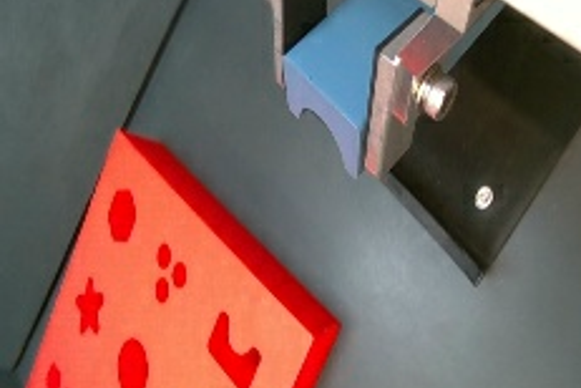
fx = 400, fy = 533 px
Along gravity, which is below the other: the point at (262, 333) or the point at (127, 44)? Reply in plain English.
The one that's lower is the point at (127, 44).
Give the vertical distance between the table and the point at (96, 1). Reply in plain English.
Measured up from the table, the point at (96, 1) is at 54 millimeters.
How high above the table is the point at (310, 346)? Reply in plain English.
The point at (310, 346) is 48 millimeters above the table.
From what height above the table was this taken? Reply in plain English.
The lens's height over the table is 282 millimeters.
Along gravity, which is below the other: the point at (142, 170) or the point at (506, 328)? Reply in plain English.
The one that's lower is the point at (506, 328).
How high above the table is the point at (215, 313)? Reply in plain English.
Relative to the table, the height of the point at (215, 313) is 50 millimeters.
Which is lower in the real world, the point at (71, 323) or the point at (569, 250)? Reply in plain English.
Of the point at (71, 323) and the point at (569, 250), the point at (569, 250) is lower.
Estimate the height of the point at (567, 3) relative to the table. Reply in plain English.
Relative to the table, the height of the point at (567, 3) is 208 millimeters.
